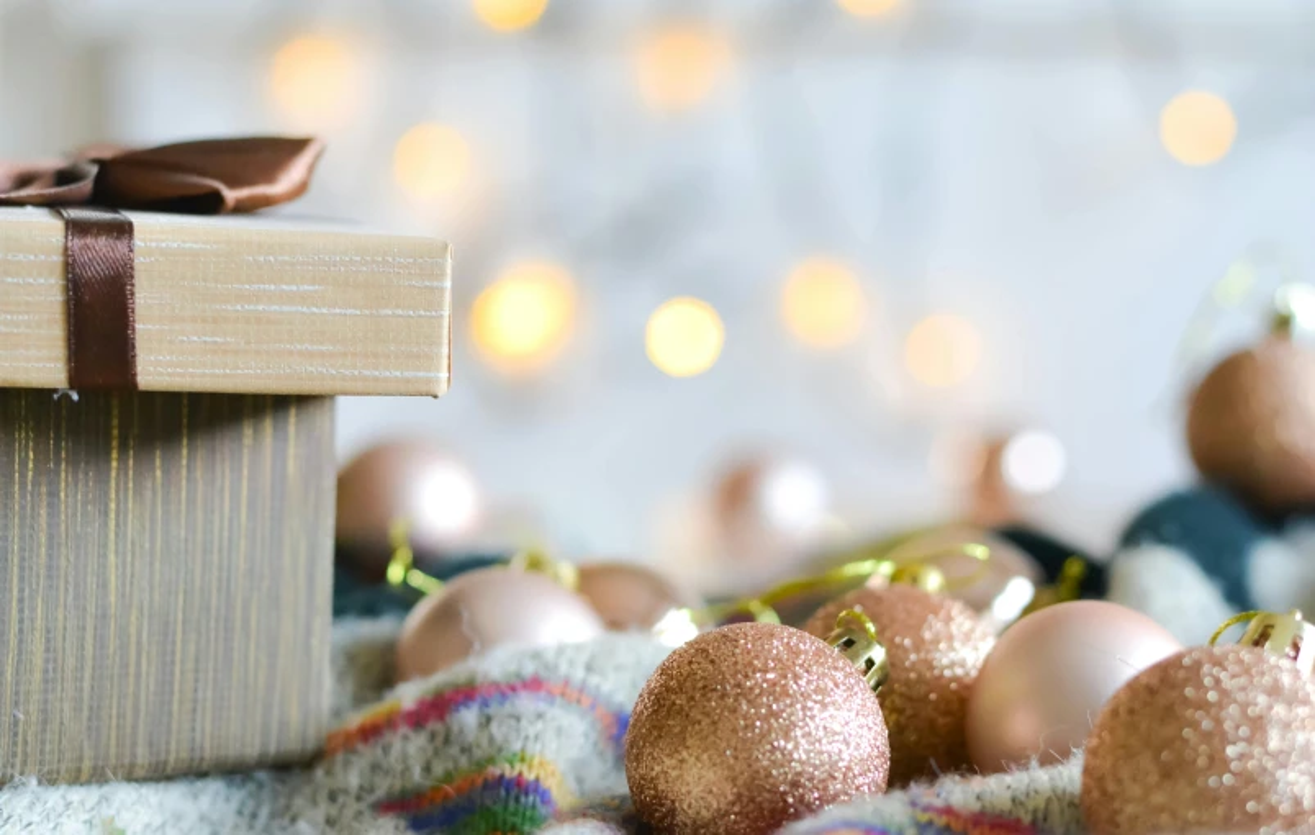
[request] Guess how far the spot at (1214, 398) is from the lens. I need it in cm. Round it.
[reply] ~44 cm.
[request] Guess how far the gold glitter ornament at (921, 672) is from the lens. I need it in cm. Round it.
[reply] ~33 cm.
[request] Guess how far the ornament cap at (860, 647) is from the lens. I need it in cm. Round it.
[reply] ~32 cm.
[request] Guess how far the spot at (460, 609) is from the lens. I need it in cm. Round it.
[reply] ~38 cm.
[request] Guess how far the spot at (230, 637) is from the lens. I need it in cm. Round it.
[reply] ~34 cm.
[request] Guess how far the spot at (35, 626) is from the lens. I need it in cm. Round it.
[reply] ~33 cm.
